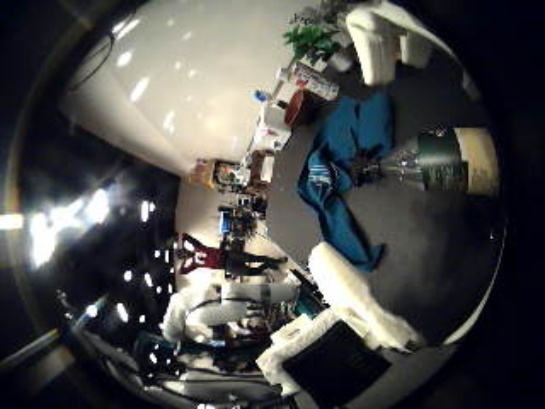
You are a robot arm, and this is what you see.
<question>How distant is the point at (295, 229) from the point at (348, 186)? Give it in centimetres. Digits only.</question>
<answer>28</answer>
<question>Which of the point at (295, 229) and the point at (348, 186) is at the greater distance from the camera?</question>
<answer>point at (295, 229)</answer>
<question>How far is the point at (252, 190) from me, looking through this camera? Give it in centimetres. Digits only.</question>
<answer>165</answer>
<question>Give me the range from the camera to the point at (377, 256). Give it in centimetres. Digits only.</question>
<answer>17</answer>
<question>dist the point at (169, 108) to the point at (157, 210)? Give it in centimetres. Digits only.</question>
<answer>394</answer>
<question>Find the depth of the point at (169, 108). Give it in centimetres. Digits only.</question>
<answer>83</answer>
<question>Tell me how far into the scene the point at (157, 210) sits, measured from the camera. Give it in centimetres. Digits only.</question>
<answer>339</answer>
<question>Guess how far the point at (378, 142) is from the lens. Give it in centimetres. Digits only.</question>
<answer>19</answer>
